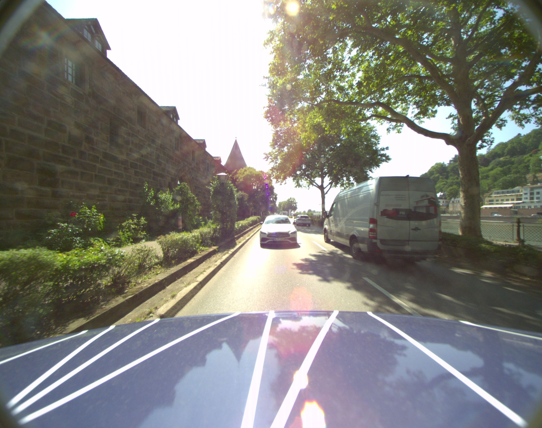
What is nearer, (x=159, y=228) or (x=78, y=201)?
(x=78, y=201)

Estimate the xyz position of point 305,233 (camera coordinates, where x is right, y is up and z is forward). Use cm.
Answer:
(278, -145, 1588)

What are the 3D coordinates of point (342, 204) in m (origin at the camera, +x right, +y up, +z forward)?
(2.88, 0.49, 7.76)

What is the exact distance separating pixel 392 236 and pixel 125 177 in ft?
43.0

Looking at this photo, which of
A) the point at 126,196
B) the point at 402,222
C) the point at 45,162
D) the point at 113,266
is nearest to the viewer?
the point at 113,266

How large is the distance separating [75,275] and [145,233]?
347 inches

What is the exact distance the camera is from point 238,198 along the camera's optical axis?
29.0 meters

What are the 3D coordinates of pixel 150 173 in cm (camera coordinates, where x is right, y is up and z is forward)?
(-830, 294, 1304)

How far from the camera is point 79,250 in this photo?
21.2 ft

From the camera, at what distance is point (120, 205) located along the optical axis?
34.4 feet

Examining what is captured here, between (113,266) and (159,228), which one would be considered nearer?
(113,266)

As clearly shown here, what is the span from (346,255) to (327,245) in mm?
2320

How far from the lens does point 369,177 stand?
88.6 ft

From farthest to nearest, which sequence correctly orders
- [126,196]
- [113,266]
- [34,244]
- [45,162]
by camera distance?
[126,196] > [45,162] > [34,244] > [113,266]

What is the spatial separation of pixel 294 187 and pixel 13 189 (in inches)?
1491

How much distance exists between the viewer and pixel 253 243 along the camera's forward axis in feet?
34.6

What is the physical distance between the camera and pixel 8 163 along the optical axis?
237 inches

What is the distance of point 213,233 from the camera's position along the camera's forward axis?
774cm

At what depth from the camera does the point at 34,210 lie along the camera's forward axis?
6.67 meters

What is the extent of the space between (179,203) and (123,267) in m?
12.2

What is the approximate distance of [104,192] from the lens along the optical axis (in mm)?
9400

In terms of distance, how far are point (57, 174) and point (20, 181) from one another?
3.85ft

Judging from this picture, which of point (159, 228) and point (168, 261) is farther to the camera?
point (159, 228)
